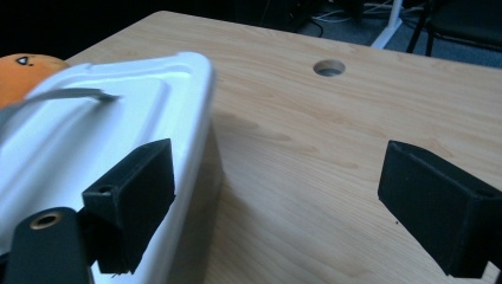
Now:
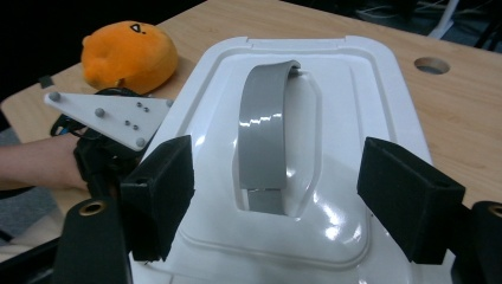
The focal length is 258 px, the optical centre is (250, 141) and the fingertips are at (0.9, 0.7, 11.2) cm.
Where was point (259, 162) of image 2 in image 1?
out of view
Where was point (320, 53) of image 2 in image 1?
[151, 73]
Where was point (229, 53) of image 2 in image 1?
[67, 82]
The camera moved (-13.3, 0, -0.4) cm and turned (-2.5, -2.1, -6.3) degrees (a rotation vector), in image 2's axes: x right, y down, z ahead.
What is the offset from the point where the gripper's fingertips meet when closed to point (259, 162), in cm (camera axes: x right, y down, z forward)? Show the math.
Match in image 1: out of view, so can't triangulate
Estimated depth: about 13.2 cm
Right of the camera = (x - centre x) * depth / focal length = (259 - 250) * 13.2 / 258 = 0.5 cm
Down from the camera = (y - centre y) * depth / focal length = (162 - 141) * 13.2 / 258 = 1.1 cm
From the fingertips = (right, down, depth) - fingertips = (0.5, 1.1, 13.2) - (0.9, 0.7, 11.2) = (-0.4, 0.4, 2.0) cm
Would closing now pinch that exact spot? no
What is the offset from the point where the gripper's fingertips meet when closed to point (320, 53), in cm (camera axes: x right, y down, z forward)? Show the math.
Match in image 1: (151, 73)
Lens distortion: small
With the camera's turn undone = (151, 73) rotated by (2.5, 2.1, 6.3) degrees = (169, 52)
Disparity in x = 169 - 320 = -151 px
Pixels from centre = 169 - 250 = -81 px
Depth = (focal length * move right - pixels from centre * move ahead) / disparity = (258 * (-13.3) - (-81) * (-0.4)) / (-151) = (-3431.4 - 32.4) / (-151) = -3463.8 / (-151) = 22.9 cm
Right of the camera = (x - centre x) * depth / focal length = (320 - 250) * 22.9 / 258 = 6.2 cm
Down from the camera = (y - centre y) * depth / focal length = (53 - 141) * 22.9 / 258 = -7.8 cm
From the fingertips = (right, down, depth) - fingertips = (6.2, -7.8, 22.9) - (0.9, 0.7, 11.2) = (5.3, -8.5, 11.7) cm
Would closing now pinch that exact spot? no
